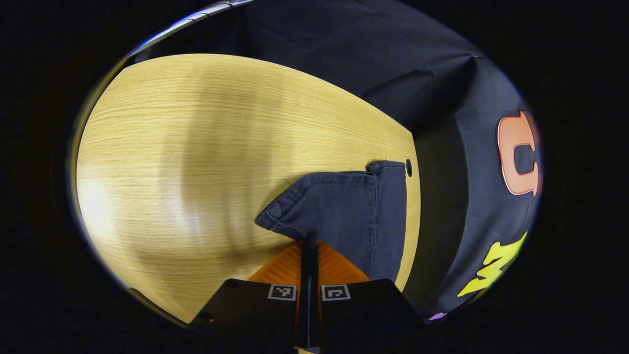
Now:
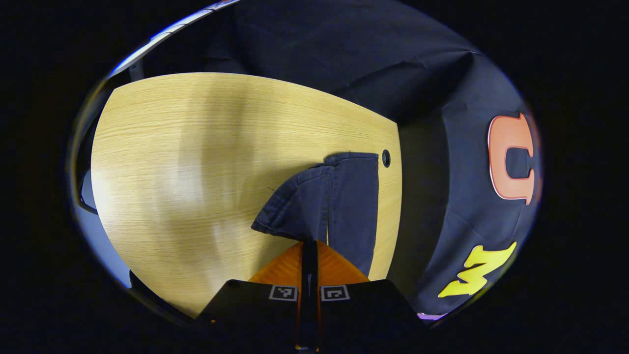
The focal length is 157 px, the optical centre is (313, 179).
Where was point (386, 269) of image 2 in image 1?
[407, 277]
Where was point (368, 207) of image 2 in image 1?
[399, 218]
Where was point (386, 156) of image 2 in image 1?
[408, 165]
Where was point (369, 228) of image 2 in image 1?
[400, 240]
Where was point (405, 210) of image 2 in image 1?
[425, 219]
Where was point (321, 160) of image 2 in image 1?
[364, 168]
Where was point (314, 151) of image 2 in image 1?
[358, 158]
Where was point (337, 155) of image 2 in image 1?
[377, 163]
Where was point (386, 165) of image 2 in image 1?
[409, 174]
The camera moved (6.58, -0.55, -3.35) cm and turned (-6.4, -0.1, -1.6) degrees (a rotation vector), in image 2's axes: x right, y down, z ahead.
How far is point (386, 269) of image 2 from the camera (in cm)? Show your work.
In image 1: (407, 277)
Lens distortion: too large to triangulate
Depth by eye ≈ 55.3 cm
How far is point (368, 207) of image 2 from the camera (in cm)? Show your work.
In image 1: (399, 218)
Lens distortion: too large to triangulate
Depth by eye ≈ 35.7 cm
